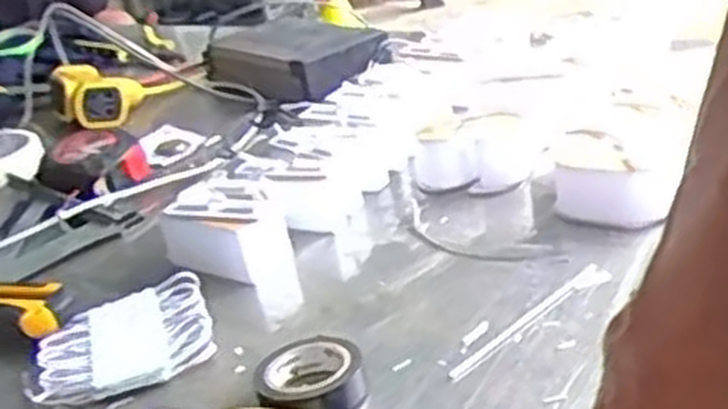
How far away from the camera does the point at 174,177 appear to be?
35.02 inches

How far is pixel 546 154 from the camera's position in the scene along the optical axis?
823 mm

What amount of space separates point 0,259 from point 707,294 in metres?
0.627

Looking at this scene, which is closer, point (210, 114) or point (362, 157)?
point (362, 157)

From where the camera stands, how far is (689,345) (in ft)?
0.813

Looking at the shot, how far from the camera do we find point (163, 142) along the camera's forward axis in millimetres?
963

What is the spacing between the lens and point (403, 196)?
2.652ft

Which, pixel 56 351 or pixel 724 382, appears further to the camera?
pixel 56 351

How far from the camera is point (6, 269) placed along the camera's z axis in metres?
0.756

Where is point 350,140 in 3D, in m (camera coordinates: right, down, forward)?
(-0.009, -0.050, 0.784)

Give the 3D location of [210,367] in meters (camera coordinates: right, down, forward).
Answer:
(-0.091, 0.099, 0.607)

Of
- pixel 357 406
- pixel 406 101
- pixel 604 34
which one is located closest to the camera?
pixel 357 406

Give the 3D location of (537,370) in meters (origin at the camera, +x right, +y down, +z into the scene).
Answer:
(0.097, 0.094, 0.542)

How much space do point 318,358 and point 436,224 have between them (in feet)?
0.609

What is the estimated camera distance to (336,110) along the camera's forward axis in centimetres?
84.0

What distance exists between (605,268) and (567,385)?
4.92 inches

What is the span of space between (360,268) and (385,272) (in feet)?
0.212

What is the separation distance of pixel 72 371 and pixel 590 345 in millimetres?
303

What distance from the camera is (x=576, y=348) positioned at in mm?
549

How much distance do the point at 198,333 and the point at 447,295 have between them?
0.511ft

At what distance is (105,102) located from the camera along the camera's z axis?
3.400ft

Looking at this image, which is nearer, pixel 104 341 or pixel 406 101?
pixel 104 341

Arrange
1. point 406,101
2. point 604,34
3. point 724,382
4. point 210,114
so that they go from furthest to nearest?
point 210,114 > point 604,34 > point 406,101 > point 724,382
